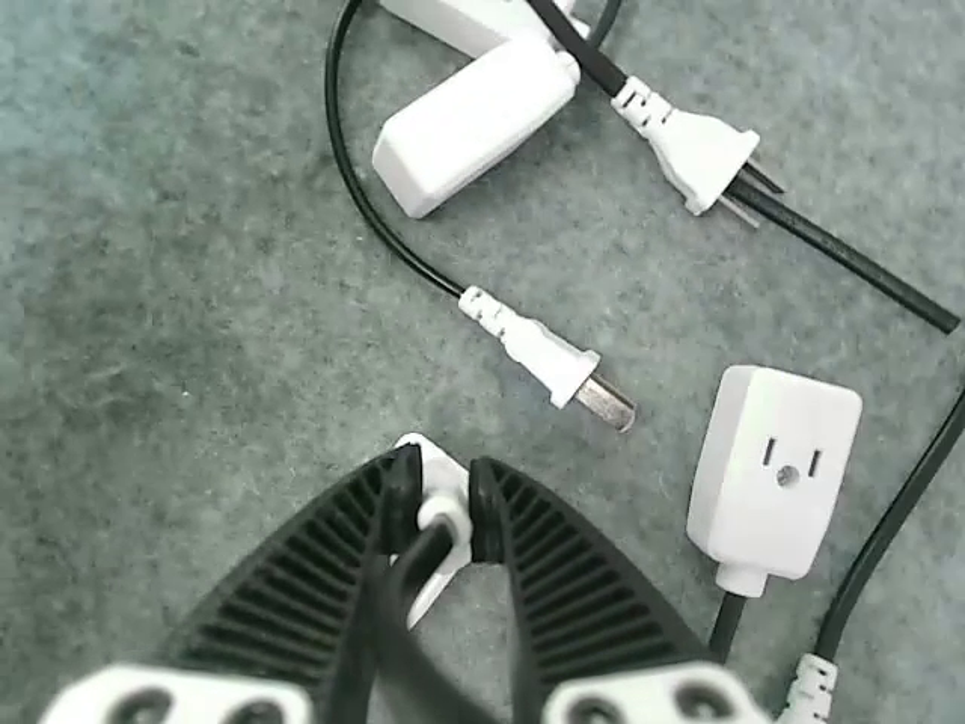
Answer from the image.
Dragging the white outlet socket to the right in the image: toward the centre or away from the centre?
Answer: Away from the centre.
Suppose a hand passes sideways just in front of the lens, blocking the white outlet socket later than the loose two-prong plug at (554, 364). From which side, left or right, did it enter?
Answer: Left.
